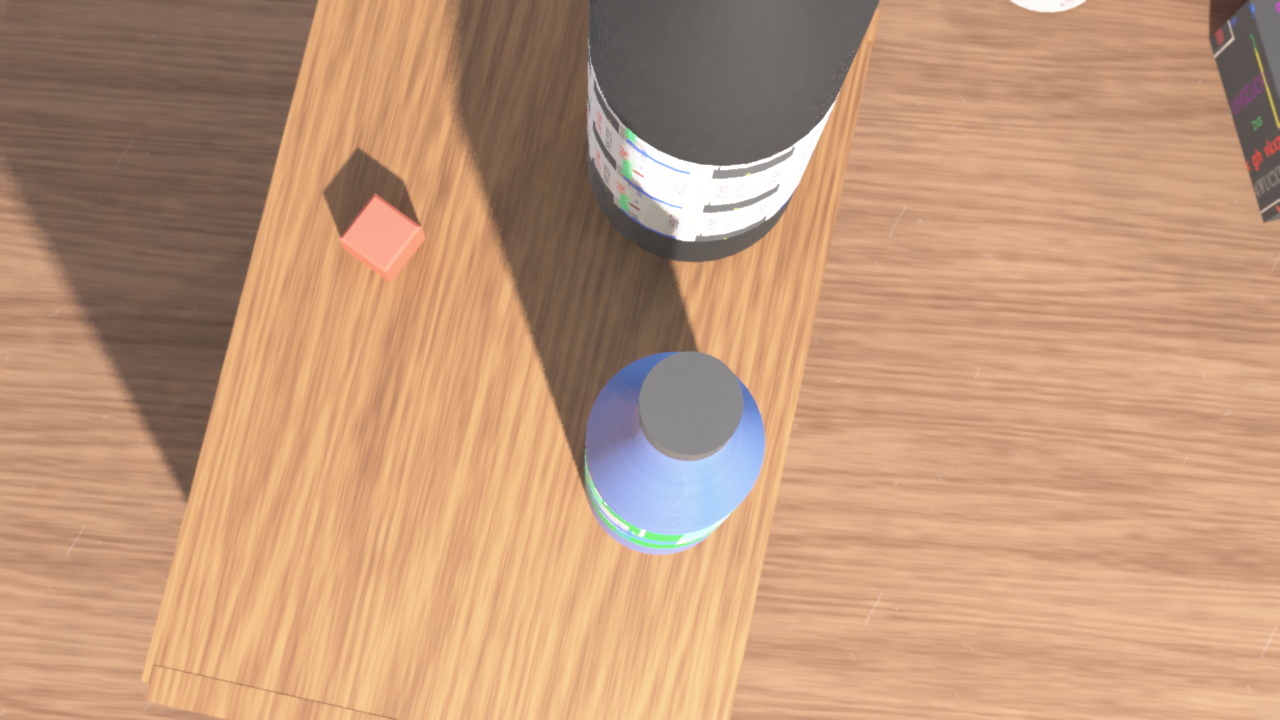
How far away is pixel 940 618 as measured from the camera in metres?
1.18

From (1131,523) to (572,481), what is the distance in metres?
0.52

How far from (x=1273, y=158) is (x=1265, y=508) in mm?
213

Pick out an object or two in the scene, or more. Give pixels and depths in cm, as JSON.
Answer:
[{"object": "bottle", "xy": [671, 451], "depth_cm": 55.8}]

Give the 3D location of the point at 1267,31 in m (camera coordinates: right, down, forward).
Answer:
(0.373, -0.195, 1.159)

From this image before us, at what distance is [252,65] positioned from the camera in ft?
3.99

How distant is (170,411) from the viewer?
3.872 feet

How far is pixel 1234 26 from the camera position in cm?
119.3

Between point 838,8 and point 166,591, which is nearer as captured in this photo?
point 838,8

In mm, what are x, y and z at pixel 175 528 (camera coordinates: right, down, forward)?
(-279, 101, 1169)

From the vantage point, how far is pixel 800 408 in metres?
1.19

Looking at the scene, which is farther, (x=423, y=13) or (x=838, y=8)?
(x=423, y=13)

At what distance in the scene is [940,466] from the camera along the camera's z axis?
1189mm

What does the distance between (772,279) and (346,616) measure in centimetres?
22.0

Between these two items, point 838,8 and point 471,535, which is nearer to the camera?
point 838,8

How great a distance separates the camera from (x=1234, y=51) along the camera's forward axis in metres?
1.20

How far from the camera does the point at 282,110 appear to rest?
121.2 centimetres

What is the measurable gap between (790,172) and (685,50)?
0.475ft
